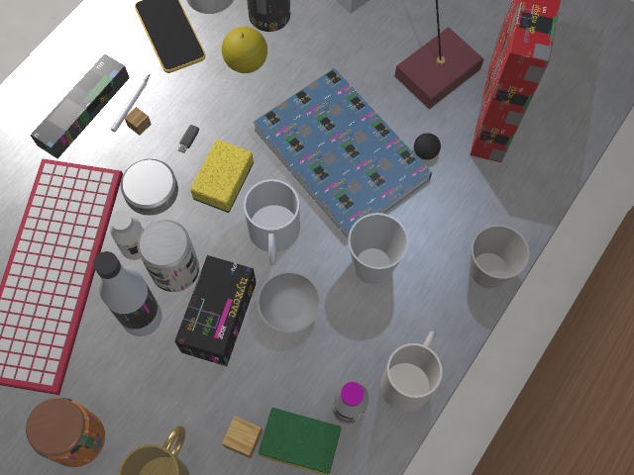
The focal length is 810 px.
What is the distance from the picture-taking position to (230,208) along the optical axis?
1.266 metres

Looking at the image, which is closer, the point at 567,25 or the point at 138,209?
the point at 138,209

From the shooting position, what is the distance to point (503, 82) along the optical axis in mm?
1110

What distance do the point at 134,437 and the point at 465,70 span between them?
77.1cm

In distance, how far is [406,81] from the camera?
1.342m

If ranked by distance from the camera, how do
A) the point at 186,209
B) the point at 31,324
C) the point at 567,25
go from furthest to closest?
the point at 567,25
the point at 186,209
the point at 31,324

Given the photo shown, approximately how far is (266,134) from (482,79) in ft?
1.245

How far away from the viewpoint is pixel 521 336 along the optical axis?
1852mm

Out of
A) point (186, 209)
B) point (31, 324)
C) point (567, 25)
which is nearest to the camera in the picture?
point (31, 324)

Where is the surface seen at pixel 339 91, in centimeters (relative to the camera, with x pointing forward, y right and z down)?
(132.4, 3.6, -23.9)

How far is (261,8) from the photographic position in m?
1.335

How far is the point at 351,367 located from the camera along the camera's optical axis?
1.178 m

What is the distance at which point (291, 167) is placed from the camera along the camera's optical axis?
4.200 feet

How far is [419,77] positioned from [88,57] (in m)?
0.558

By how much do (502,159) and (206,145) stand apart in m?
0.476

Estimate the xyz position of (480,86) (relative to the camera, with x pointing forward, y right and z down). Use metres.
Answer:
(1.360, 0.275, -0.253)

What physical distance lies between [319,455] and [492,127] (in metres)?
0.543

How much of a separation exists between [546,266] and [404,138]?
2.473ft

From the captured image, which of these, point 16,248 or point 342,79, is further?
point 342,79

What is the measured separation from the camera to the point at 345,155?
128.0 cm

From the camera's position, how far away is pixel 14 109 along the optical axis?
1.336 meters

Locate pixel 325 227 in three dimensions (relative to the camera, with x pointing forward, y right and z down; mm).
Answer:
(1261, 13, -16)
